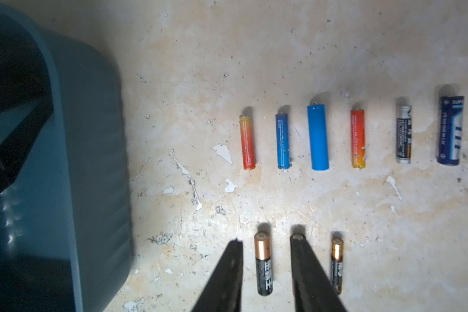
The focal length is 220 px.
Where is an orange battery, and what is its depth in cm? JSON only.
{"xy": [245, 120], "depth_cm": 18.1}
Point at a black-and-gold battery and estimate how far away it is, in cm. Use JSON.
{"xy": [261, 239], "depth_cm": 18.9}
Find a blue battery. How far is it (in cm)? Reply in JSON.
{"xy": [452, 104], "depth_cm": 15.9}
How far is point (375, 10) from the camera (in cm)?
17.0
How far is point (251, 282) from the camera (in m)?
0.206
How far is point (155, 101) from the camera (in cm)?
19.9
